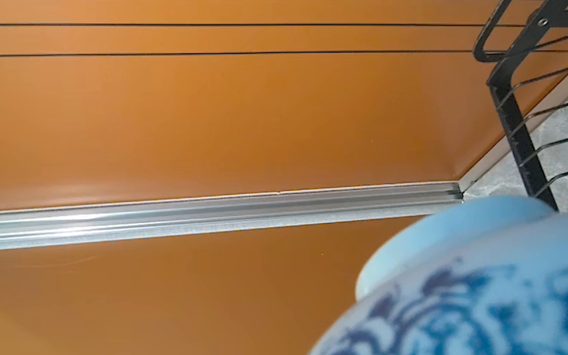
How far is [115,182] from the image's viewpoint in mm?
684

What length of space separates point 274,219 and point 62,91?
39.8cm

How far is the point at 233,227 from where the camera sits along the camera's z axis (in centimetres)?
79.2

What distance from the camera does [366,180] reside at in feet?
2.66

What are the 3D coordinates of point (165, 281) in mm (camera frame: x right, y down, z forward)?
(-191, 157, 739)

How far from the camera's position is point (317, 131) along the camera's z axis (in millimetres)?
653

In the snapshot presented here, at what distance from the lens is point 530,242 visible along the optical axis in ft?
0.21

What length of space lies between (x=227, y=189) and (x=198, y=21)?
339 millimetres

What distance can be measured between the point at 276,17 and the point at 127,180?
34.3 centimetres

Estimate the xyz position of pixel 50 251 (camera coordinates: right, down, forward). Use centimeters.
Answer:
(-36.9, 11.1, 72.8)

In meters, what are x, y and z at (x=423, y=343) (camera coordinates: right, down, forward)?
(0.018, 0.021, 0.062)

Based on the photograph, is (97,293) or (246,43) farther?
(97,293)

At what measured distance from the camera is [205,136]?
62.2 centimetres

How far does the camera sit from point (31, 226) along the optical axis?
2.341ft

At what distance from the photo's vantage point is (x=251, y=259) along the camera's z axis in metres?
0.78

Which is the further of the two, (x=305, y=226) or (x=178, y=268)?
(x=305, y=226)

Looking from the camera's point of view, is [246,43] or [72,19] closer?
[72,19]

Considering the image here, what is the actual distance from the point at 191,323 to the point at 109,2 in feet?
1.52

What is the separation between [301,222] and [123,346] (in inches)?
13.45

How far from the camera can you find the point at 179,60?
0.50 meters

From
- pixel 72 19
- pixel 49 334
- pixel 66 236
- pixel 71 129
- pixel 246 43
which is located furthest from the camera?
pixel 66 236

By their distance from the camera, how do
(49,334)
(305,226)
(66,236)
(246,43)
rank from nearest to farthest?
(246,43) → (49,334) → (66,236) → (305,226)

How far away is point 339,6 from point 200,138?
0.821ft
